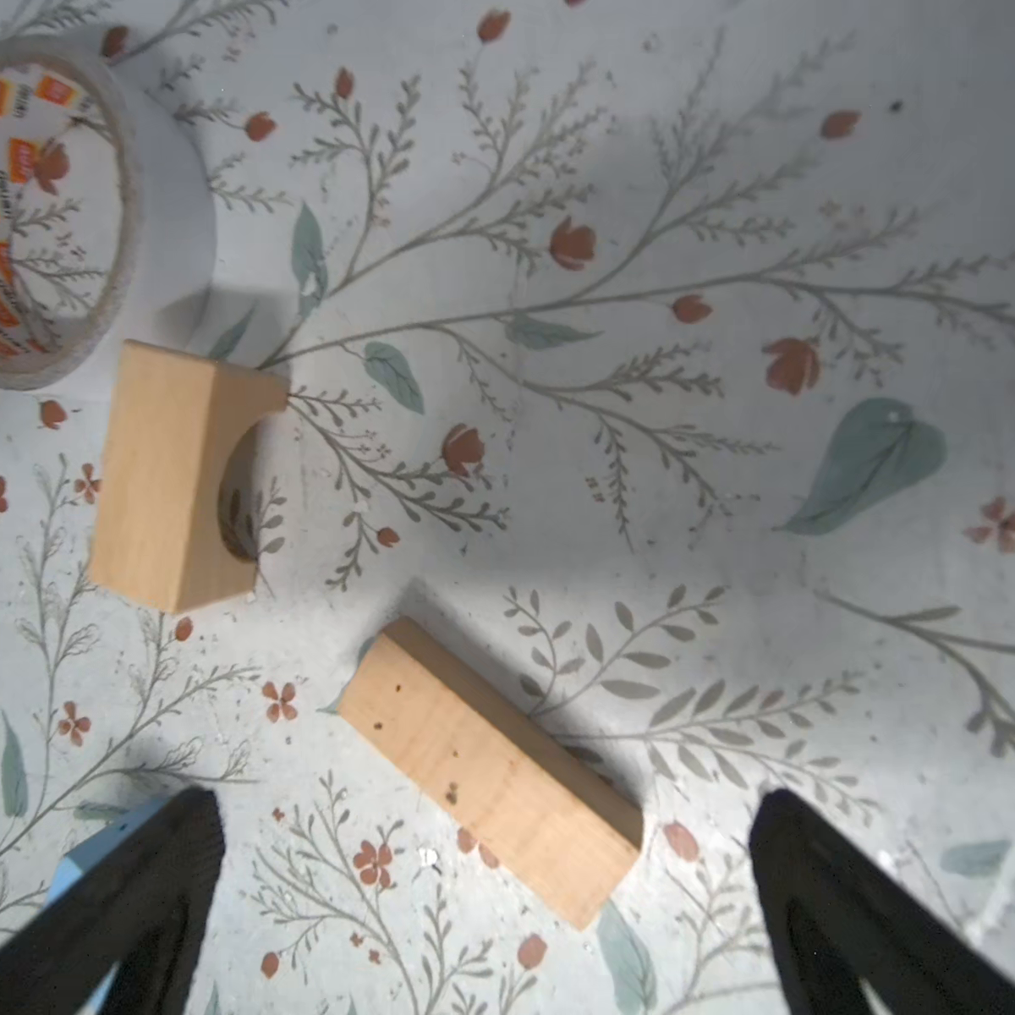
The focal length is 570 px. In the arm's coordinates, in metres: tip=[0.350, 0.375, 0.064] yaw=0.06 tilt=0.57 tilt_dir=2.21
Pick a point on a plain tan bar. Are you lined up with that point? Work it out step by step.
Plain tan bar: at (435, 730)
Going straight down, the gripper lands at: (549, 709)
Gap right in the picture ≈ -0.025 m
Gap up in the picture ≈ -0.002 m
Picture right, in the arm's axes = (cos(yaw), sin(yaw)) = (cos(0.06), sin(0.06)) = (0.998, 0.060)
Picture up, in the arm's axes = (-sin(yaw), cos(yaw)) = (-0.060, 0.998)
Move = gap right × picture right + gap up × picture up = -0.025 × (0.998, 0.060) + (-0.002) × (-0.060, 0.998) = (-0.025, -0.003) m
Goal = tip + move = (0.350, 0.375) + (-0.025, -0.003) = (0.325, 0.372) m
Distance to move = √((-0.025)² + (-0.003)²) = 0.025 m
Lined up (within 0.02 m)? 0.025 ≥ 0.02, so no
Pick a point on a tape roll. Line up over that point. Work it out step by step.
Tape roll: at (162, 221)
Going straight down, the gripper lands at: (549, 709)
Gap right in the picture ≈ -0.096 m
Gap up in the picture ≈ 0.117 m
Picture right, in the arm's axes = (cos(yaw), sin(yaw)) = (cos(0.06), sin(0.06)) = (0.998, 0.060)
Picture up, in the arm's axes = (-sin(yaw), cos(yaw)) = (-0.060, 0.998)
Move = gap right × picture right + gap up × picture up = -0.096 × (0.998, 0.060) + 0.117 × (-0.060, 0.998) = (-0.103, 0.111) m
Goal = tip + move = (0.350, 0.375) + (-0.103, 0.111) = (0.247, 0.486) m
Distance to move = √((-0.103)² + 0.111²) = 0.151 m
Already lined up (within 0.02 m)? 0.151 ≥ 0.02, so no
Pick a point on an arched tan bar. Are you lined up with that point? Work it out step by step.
Arched tan bar: at (162, 474)
Going straight down, the gripper lands at: (549, 709)
Gap right in the picture ≈ -0.088 m
Gap up in the picture ≈ 0.055 m
Picture right, in the arm's axes = (cos(yaw), sin(yaw)) = (cos(0.06), sin(0.06)) = (0.998, 0.060)
Picture up, in the arm's axes = (-sin(yaw), cos(yaw)) = (-0.060, 0.998)
Move = gap right × picture right + gap up × picture up = -0.088 × (0.998, 0.060) + 0.055 × (-0.060, 0.998) = (-0.091, 0.050) m
Goal = tip + move = (0.350, 0.375) + (-0.091, 0.050) = (0.259, 0.425) m
Distance to move = √((-0.091)² + 0.050²) = 0.104 m
Lined up (within 0.02 m)? 0.104 ≥ 0.02, so no
